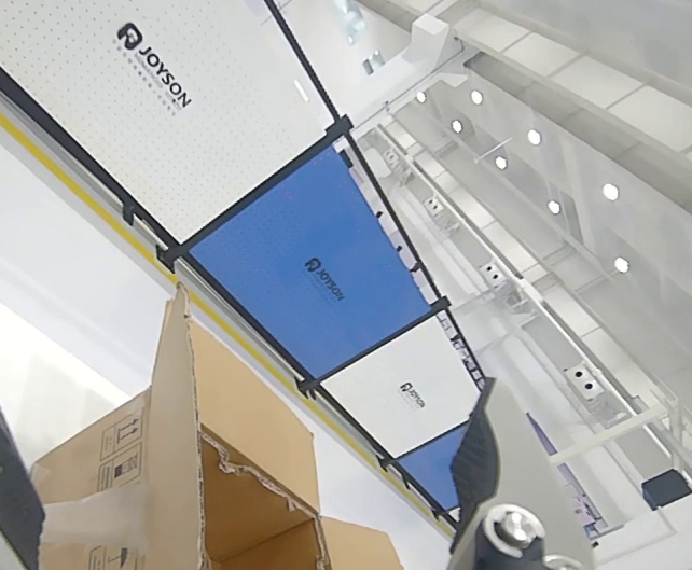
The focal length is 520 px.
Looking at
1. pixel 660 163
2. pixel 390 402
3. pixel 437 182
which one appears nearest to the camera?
pixel 390 402

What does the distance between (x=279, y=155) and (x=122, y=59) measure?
32.22 inches

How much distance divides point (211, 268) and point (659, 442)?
18.359ft

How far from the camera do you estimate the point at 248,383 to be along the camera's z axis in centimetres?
59.9

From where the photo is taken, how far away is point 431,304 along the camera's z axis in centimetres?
334.8

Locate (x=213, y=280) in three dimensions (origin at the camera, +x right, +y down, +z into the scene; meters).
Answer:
(-0.729, -0.032, 2.854)

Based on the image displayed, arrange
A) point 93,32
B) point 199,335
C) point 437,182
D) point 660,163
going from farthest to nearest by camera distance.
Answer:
point 437,182 → point 660,163 → point 93,32 → point 199,335

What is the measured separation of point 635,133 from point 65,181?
616.9 cm

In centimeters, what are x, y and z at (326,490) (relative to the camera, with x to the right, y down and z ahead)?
(-9.6, 119.6, 292.3)

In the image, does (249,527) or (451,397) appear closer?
(249,527)

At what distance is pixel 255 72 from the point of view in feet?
7.64

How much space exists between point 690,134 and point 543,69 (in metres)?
1.87

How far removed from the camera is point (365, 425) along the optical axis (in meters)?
3.87

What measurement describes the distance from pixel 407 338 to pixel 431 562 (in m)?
1.88

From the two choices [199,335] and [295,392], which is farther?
[295,392]

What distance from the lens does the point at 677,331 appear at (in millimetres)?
6760

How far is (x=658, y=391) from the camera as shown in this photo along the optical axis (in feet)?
21.46

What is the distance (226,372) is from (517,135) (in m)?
8.00

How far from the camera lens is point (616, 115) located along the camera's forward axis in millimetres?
6528

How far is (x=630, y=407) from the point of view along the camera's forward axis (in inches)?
251.73

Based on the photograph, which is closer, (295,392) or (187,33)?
(187,33)

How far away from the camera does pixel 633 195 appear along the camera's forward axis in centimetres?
681.3

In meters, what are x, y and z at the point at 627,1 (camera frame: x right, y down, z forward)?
(2.849, -2.895, 6.177)
